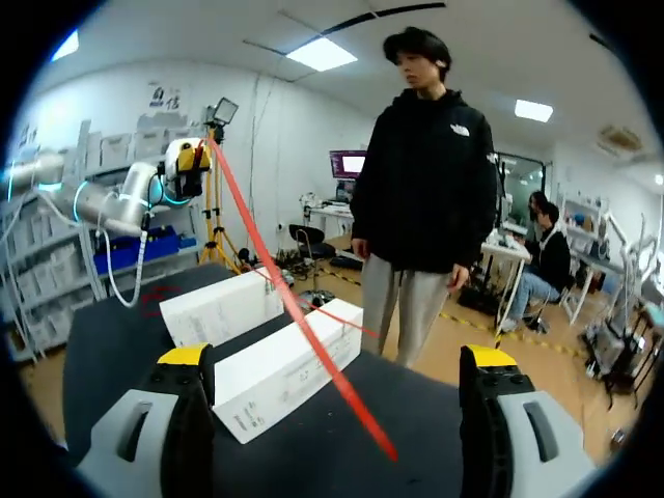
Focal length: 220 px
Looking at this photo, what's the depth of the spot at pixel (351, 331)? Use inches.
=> Around 13.5 in.
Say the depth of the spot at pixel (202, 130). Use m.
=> It's about 1.678 m away.
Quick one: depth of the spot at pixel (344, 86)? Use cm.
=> I'd say 264.8 cm.
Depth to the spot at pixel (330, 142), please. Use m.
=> Depth: 3.360 m.
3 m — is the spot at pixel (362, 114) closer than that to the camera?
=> no
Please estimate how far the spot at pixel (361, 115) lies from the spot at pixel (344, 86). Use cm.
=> I'd say 124.0 cm.
